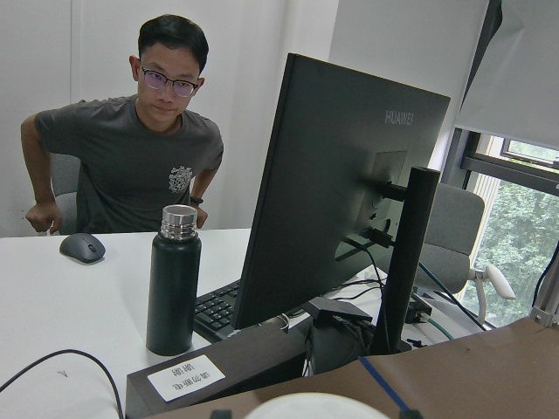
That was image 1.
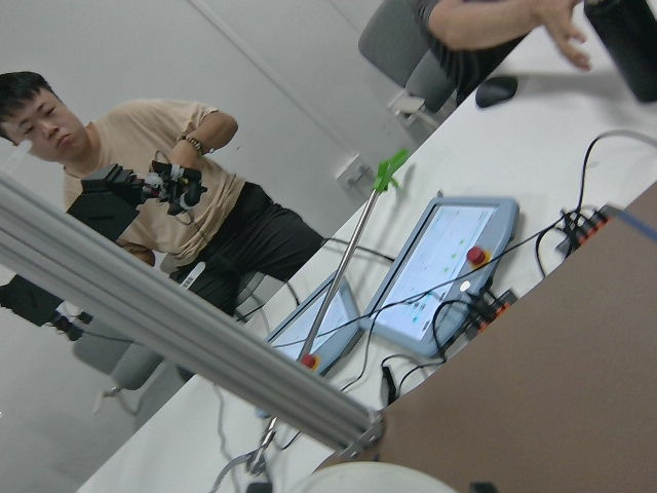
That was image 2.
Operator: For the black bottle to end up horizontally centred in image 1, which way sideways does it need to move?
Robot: right
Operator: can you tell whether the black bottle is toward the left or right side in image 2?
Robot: right
